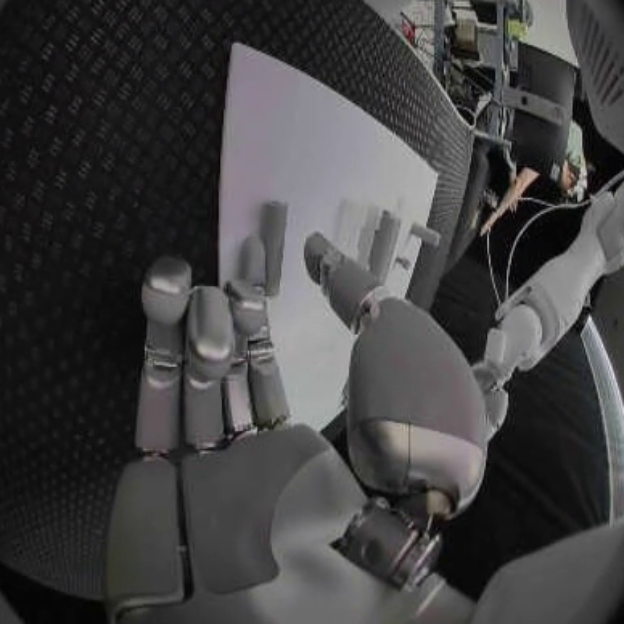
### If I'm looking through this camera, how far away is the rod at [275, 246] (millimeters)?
132 millimeters

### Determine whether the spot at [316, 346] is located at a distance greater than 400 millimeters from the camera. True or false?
false

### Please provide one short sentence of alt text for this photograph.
A grey robotic hand reaches toward small parts in a workspace with a dark textured surface.

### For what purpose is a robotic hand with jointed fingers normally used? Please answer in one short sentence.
It is normally used for grasping and manipulating objects.

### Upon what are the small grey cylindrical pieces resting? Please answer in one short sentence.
They are resting on a flat white board.

